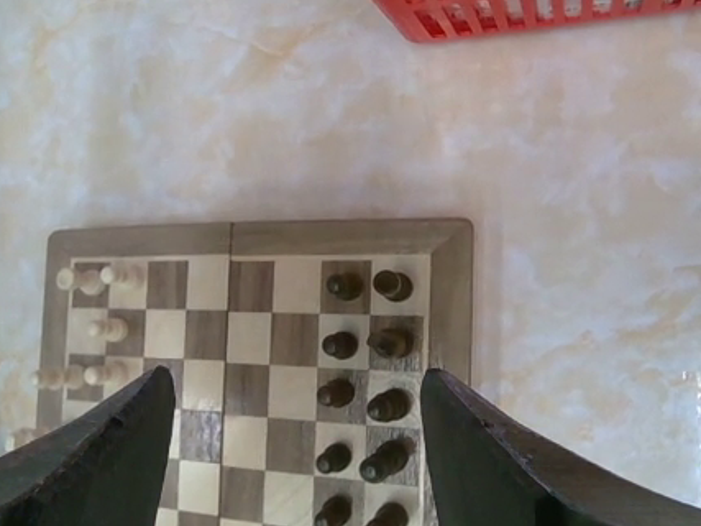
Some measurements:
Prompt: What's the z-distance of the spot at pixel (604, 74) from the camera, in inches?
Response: 14.5 in.

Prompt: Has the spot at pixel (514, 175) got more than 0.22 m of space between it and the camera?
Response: Yes.

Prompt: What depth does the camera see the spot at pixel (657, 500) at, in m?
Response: 0.079 m.

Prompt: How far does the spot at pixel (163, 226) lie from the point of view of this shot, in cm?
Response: 40.7 cm.

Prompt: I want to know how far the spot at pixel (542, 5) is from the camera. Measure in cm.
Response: 34.4 cm.

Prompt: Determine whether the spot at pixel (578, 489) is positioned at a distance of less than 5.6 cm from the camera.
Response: No.

